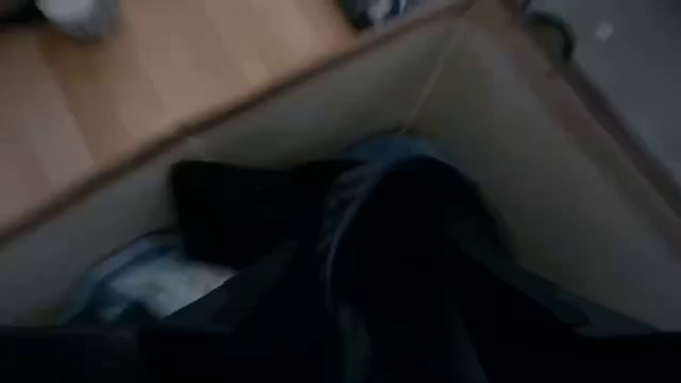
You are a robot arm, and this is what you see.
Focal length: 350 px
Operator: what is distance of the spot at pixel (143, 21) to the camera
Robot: 363 mm
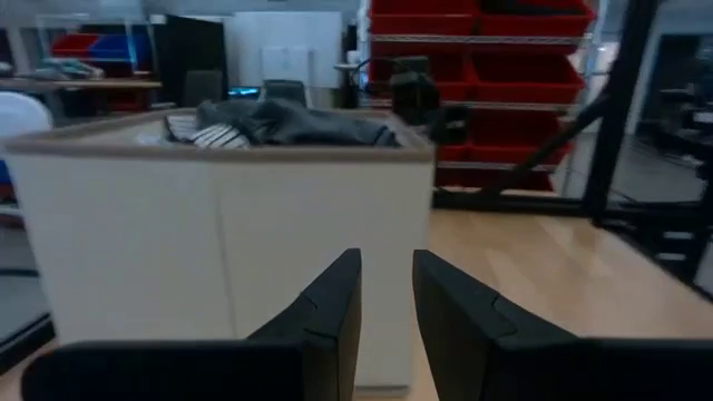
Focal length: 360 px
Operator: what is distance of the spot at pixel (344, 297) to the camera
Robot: 73 mm
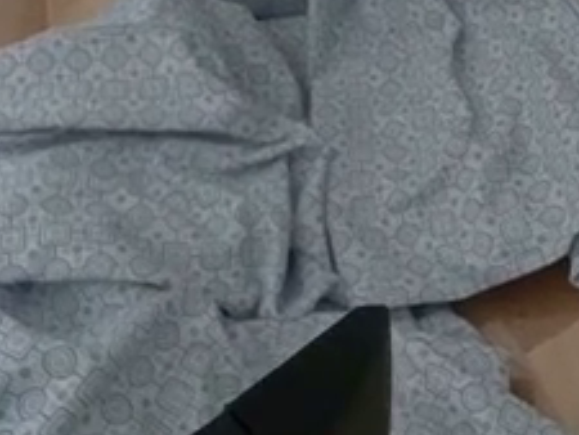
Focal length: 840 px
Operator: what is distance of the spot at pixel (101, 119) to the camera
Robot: 245 mm
